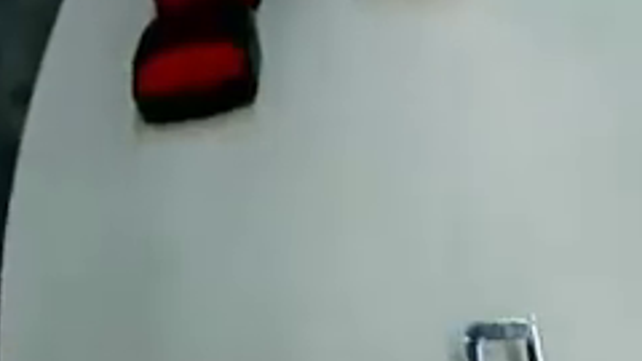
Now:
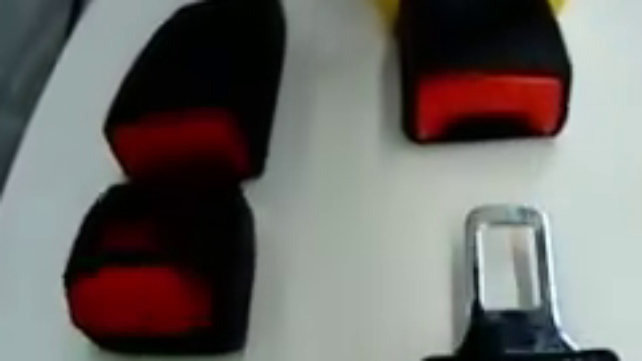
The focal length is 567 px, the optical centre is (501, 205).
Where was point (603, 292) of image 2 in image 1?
[492, 52]
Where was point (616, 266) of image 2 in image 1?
[500, 38]
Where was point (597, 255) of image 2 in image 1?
[487, 32]
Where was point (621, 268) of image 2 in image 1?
[503, 39]
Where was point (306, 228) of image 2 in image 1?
[292, 35]
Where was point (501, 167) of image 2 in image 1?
out of view
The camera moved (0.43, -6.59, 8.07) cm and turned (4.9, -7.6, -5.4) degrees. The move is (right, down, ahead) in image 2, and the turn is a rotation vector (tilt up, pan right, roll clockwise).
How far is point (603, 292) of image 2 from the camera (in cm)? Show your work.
In image 1: (492, 52)
Lens distortion: small
With the camera's turn undone = (492, 52) rotated by (-4.9, 7.6, 5.4) degrees = (579, 105)
Disparity in y = 105 - 292 = -187 px
Pixels from centre = 105 - 205 = -100 px
Depth = (focal length * move down - pixels from centre * move ahead) / disparity = (567 * (-6.59) - (-100) * 8.07) / (-187) = (-3736.53 - (-807)) / (-187) = -2929.53 / (-187) = 15.7 cm
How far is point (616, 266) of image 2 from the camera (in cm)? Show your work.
In image 1: (500, 38)
Lens distortion: small
With the camera's turn undone = (500, 38) rotated by (-4.9, 7.6, 5.4) degrees = (588, 92)
Disparity in y = 92 - 266 = -174 px
Pixels from centre = 92 - 205 = -113 px
Depth = (focal length * move down - pixels from centre * move ahead) / disparity = (567 * (-6.59) - (-113) * 8.07) / (-174) = (-3736.53 - (-911.91)) / (-174) = -2824.62 / (-174) = 16.2 cm
